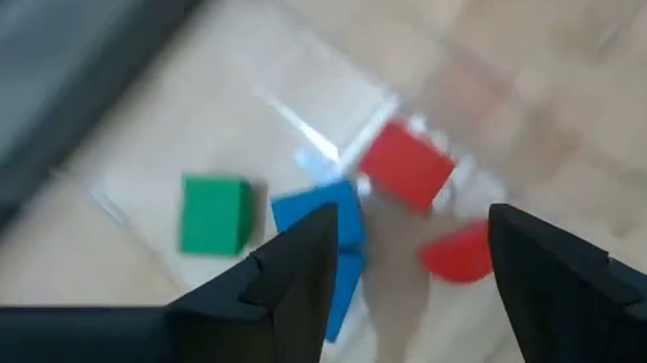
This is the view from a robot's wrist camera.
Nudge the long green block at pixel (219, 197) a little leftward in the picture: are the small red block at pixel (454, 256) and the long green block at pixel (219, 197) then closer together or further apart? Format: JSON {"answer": "further apart"}
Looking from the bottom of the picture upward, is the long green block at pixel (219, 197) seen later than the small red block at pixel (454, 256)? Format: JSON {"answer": "yes"}
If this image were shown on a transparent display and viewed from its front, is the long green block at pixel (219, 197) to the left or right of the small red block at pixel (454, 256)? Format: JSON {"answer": "left"}
